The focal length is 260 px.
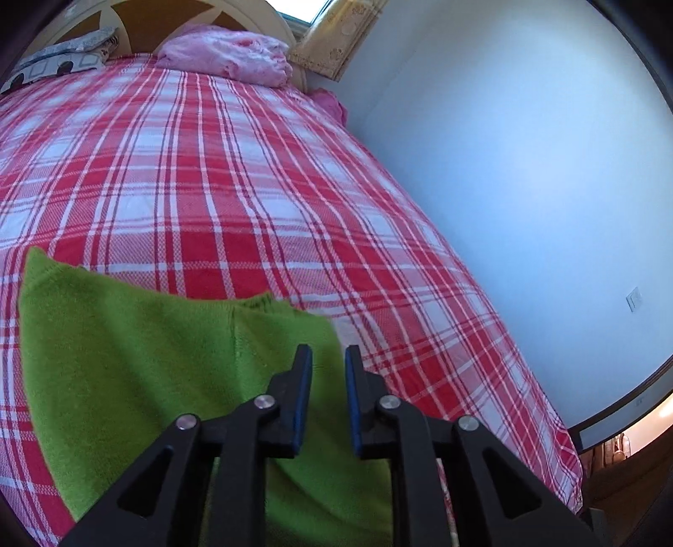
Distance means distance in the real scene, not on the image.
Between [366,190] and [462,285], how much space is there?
261mm

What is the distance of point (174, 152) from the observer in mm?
274

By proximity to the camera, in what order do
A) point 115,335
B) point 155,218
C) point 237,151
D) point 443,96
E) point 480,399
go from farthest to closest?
1. point 443,96
2. point 237,151
3. point 480,399
4. point 155,218
5. point 115,335

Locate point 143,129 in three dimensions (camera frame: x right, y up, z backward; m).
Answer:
(-0.294, 0.250, -0.271)

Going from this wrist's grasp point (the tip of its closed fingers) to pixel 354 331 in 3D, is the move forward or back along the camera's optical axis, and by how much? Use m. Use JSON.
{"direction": "forward", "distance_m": 0.114}

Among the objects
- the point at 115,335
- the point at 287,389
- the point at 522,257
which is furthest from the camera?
the point at 522,257

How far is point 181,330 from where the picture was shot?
134mm

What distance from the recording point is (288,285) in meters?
0.236

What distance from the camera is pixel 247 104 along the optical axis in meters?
0.519

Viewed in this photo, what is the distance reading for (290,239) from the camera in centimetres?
27.8

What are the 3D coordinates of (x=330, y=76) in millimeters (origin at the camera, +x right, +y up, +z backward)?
(15, 1226, -1131)

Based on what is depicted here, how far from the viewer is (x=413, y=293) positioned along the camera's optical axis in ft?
1.103

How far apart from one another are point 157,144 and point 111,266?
0.229 meters

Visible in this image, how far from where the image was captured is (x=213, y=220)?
9.34 inches

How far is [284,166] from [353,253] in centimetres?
19.1

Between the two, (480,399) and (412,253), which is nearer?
(480,399)

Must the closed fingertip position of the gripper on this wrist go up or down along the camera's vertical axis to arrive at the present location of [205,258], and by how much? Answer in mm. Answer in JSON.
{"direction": "up", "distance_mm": 60}

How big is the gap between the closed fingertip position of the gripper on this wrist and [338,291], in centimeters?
14.0

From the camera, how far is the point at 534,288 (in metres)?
0.921

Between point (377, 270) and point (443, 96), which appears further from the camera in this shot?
point (443, 96)

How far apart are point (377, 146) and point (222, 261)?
67.70 inches

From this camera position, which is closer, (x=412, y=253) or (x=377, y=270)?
(x=377, y=270)

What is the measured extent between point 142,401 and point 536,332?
4.507ft

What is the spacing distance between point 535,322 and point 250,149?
1305 mm

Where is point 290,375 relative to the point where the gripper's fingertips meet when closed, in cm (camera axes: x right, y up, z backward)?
(-1.4, 0.1, 3.7)

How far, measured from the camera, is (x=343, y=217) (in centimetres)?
36.1

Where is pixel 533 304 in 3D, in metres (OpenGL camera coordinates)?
(0.972, -0.085, -0.929)
